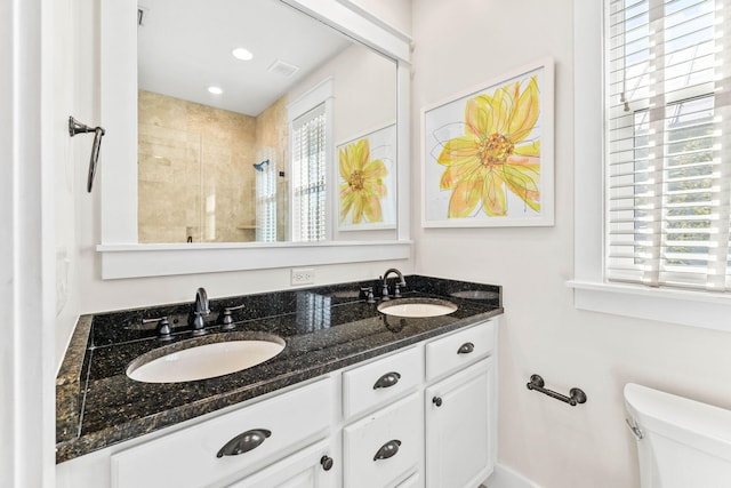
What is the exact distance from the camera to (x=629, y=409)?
1.09m

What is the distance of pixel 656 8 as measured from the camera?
115cm

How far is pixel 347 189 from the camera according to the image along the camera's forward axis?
1.87m

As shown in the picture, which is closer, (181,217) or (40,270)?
(40,270)

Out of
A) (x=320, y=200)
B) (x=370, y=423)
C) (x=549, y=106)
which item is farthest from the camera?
(x=320, y=200)

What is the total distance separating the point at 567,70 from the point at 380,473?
1.71 metres

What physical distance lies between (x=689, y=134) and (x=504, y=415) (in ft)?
4.49

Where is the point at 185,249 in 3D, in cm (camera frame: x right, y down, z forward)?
(-68, 2, 125)

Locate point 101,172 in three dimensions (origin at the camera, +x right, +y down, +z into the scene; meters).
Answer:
(-0.88, -0.24, 1.10)

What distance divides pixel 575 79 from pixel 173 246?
1.71 metres

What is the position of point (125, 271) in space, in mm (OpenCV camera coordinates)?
(-819, 93, 1130)

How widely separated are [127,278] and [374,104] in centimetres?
152

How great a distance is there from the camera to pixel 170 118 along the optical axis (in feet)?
4.07

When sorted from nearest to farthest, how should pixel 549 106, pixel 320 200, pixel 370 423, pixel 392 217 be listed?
pixel 370 423 < pixel 549 106 < pixel 320 200 < pixel 392 217

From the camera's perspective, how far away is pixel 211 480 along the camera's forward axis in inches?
29.5

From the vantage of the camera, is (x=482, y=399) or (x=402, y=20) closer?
(x=482, y=399)

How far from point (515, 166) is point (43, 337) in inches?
64.7

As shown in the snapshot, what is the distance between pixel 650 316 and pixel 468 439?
0.88 metres

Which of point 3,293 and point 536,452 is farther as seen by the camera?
point 536,452

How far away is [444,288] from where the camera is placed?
1.88 metres

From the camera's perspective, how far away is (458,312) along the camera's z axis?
1542mm

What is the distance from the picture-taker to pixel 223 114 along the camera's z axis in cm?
136

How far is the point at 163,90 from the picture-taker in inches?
48.2
